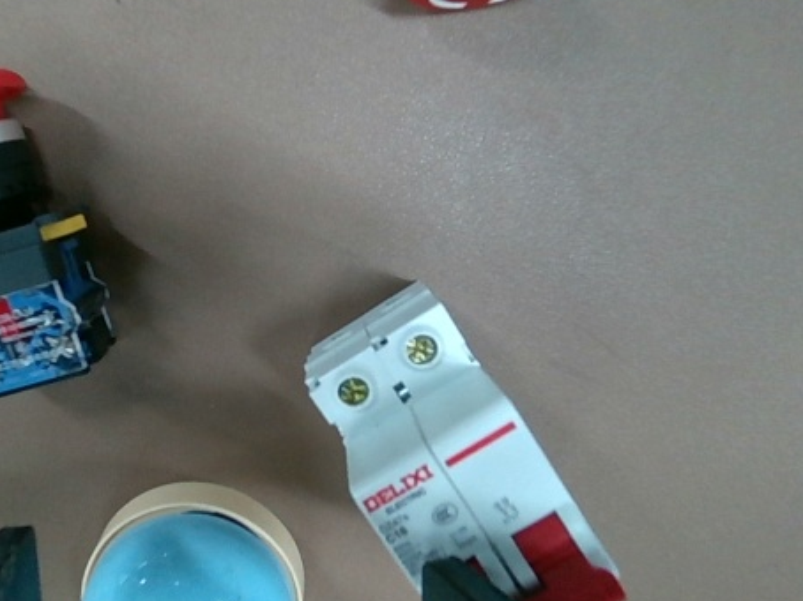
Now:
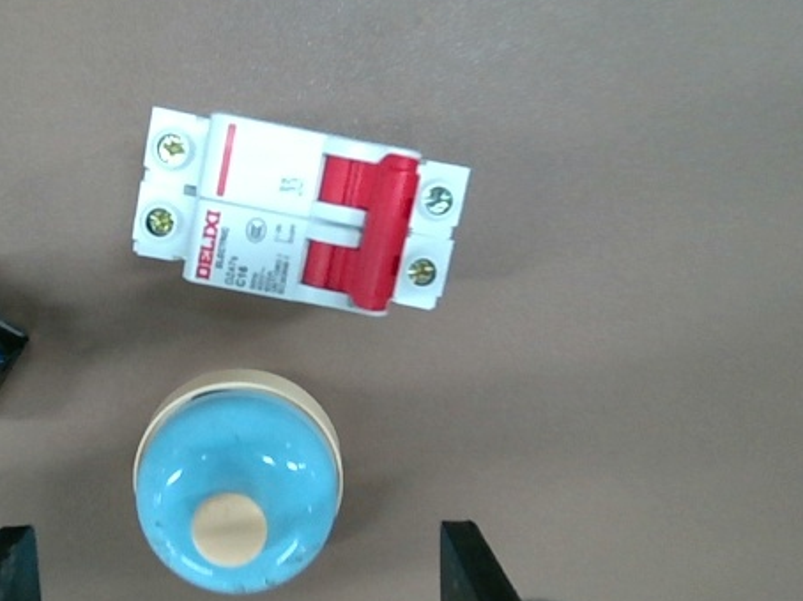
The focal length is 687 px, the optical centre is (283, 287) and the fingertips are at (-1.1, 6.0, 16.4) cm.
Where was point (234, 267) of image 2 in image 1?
[398, 523]
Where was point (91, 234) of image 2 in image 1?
[254, 300]
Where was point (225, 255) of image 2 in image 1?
[401, 508]
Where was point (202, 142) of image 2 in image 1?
[450, 368]
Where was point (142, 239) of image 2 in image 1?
[325, 388]
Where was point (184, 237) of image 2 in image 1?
[360, 418]
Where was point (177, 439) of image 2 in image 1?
[172, 542]
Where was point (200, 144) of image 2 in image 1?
[446, 368]
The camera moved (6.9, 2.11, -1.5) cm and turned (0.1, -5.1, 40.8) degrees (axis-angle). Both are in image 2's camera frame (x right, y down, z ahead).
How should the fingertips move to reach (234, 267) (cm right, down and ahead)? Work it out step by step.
Same point in image 1: (398, 523)
Lens distortion: small
Without the rotation = (398, 523) rotated by (-0.1, 5.1, -40.8) degrees = (589, 373)
Shift in x = 589 - 234 = 355 px
Pixels from centre = 589 - 283 = 306 px
Depth = (focal length * move right - pixels from centre * move ahead) / shift = (687 * 6.9 - 306 * (-1.5)) / 355 = (4740.3 - (-459)) / 355 = 5199.3 / 355 = 14.6 cm
Right of the camera = (x - centre x) * depth / focal length = (234 - 283) * 14.6 / 687 = -1.0 cm
Down from the camera = (y - centre y) * depth / focal length = (267 - 287) * 14.6 / 687 = -0.4 cm
Offset = (right, down, depth) - fingertips = (-1.0, -0.4, 14.6) - (-1.1, 6.0, 16.4) = (0.1, -6.4, -1.8) cm
Between the fingers? no
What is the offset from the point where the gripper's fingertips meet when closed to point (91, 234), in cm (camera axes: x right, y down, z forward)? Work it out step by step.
Same point in image 1: (254, 300)
Lens distortion: small
Without the rotation = (254, 300) rotated by (-0.1, 5.1, -40.8) degrees = (326, 296)
Shift in x = 326 - 91 = 235 px
Pixels from centre = 326 - 283 = 43 px
Depth = (focal length * move right - pixels from centre * move ahead) / shift = (687 * 6.9 - 43 * (-1.5)) / 235 = (4740.3 - (-64.5)) / 235 = 4804.8 / 235 = 20.4 cm
Right of the camera = (x - centre x) * depth / focal length = (91 - 283) * 20.4 / 687 = -5.7 cm
Down from the camera = (y - centre y) * depth / focal length = (234 - 287) * 20.4 / 687 = -1.6 cm
Offset = (right, down, depth) - fingertips = (-5.7, -1.6, 20.4) - (-1.1, 6.0, 16.4) = (-4.6, -7.6, 4.0) cm
Between the fingers? no
